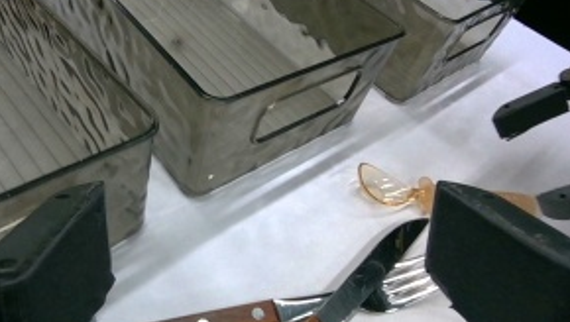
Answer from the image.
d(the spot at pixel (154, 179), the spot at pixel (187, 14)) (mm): 176
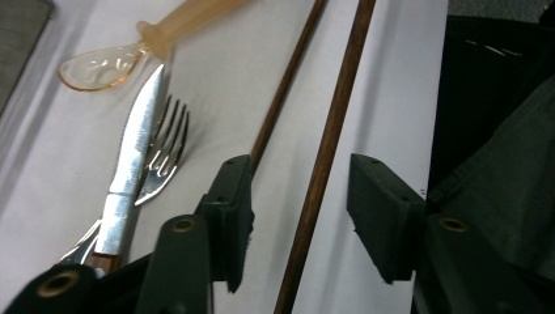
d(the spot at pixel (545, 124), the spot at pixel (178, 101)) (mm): 263
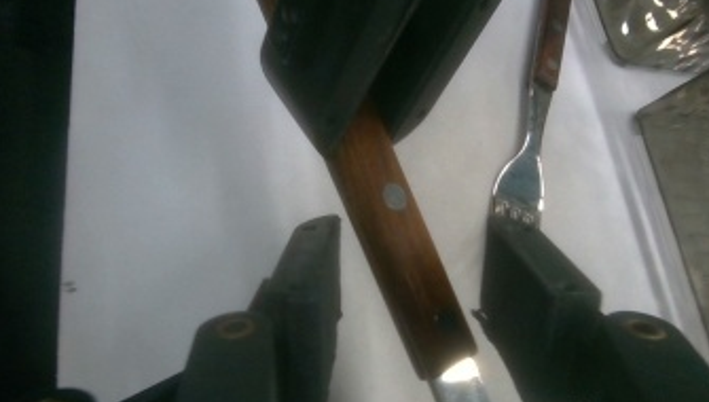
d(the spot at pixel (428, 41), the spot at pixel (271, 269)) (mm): 78
